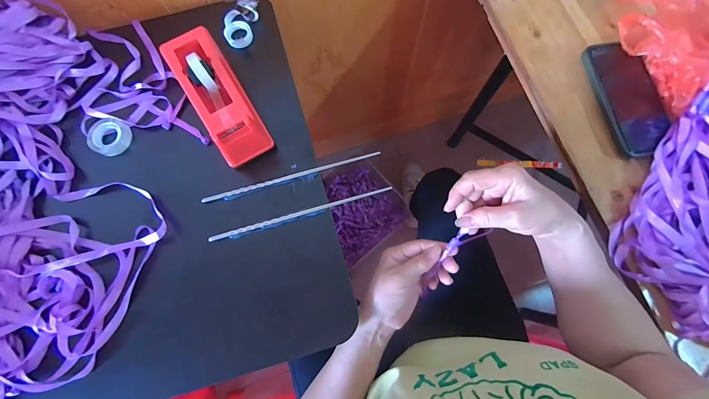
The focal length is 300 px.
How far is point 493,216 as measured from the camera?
313 millimetres

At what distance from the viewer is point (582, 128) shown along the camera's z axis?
0.405m

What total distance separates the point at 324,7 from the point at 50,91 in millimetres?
434

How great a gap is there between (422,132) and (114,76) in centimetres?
97.3

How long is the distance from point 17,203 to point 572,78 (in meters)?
0.750

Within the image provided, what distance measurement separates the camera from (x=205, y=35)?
34.7 centimetres

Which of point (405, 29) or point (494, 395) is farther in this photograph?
point (405, 29)

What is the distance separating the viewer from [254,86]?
1.380 feet

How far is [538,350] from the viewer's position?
0.297 metres

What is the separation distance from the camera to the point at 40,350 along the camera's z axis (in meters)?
0.329

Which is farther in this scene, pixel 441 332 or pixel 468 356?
pixel 441 332

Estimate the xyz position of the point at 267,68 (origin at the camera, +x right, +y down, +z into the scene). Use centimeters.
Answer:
(-12.4, -18.7, 42.4)

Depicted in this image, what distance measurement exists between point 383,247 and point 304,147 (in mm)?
632

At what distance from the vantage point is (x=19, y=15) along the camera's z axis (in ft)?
1.228

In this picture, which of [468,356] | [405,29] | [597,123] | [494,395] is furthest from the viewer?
[405,29]

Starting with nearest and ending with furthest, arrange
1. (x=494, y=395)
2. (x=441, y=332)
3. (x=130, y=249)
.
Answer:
(x=494, y=395) < (x=130, y=249) < (x=441, y=332)

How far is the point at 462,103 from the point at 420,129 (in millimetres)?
175

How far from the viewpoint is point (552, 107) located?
16.16 inches

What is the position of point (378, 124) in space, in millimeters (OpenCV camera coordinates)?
(86, -267, 1061)

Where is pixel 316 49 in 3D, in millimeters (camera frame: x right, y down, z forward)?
(-83, -328, 652)

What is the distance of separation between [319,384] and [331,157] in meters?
0.797

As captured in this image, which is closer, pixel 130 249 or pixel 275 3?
pixel 130 249

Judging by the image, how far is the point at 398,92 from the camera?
939 millimetres
